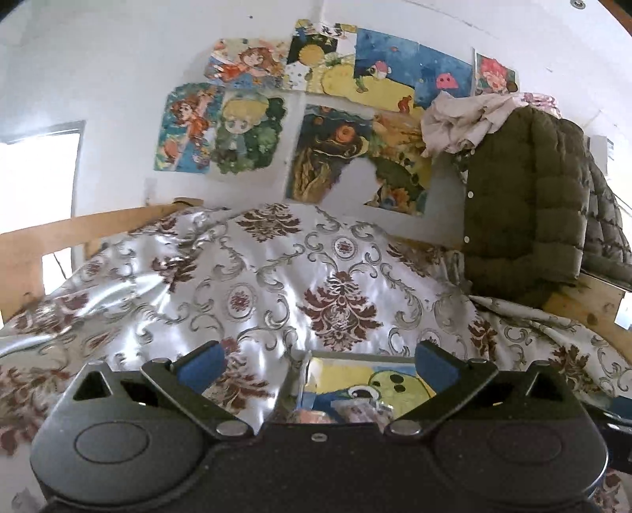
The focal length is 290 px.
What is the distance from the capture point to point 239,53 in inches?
35.11

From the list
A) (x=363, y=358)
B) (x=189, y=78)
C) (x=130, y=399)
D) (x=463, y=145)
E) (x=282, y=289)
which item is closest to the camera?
(x=130, y=399)

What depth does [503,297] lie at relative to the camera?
70.9 centimetres

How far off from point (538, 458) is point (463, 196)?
1.213 metres

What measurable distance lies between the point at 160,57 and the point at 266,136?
0.650 meters

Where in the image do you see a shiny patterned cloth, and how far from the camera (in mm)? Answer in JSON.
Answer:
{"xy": [300, 276], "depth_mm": 618}

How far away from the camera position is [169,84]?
35.85 inches

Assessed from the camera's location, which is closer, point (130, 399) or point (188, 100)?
point (130, 399)

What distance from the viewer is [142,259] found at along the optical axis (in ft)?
1.809

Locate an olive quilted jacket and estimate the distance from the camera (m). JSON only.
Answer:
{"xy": [521, 205], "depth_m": 0.654}

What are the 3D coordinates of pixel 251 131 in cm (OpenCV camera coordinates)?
(-25.3, -52.0, 98.6)

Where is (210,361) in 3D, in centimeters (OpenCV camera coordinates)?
(-4.7, 3.8, 11.7)

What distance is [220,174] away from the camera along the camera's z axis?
3.348 ft

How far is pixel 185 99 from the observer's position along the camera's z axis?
936mm

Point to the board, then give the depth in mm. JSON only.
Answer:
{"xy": [367, 379], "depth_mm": 482}

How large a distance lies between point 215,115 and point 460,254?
3.384 ft

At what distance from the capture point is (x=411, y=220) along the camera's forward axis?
3.579 feet

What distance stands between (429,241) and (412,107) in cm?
53.5

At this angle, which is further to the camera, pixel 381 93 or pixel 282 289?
pixel 381 93

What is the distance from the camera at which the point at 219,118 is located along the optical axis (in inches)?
38.01
